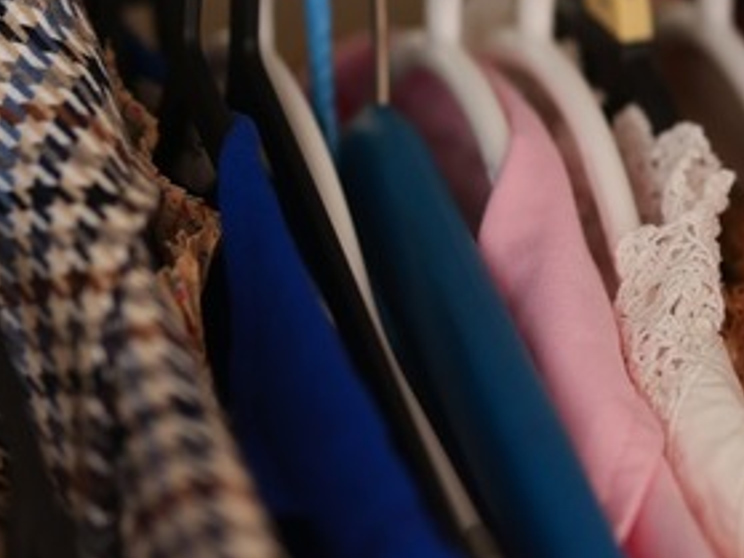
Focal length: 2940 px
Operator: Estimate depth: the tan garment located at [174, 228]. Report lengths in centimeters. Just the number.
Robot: 63.3
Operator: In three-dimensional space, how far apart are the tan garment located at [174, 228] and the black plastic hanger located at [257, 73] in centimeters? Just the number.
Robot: 6.2
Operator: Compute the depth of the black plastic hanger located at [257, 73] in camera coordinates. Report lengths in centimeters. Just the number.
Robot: 68.0
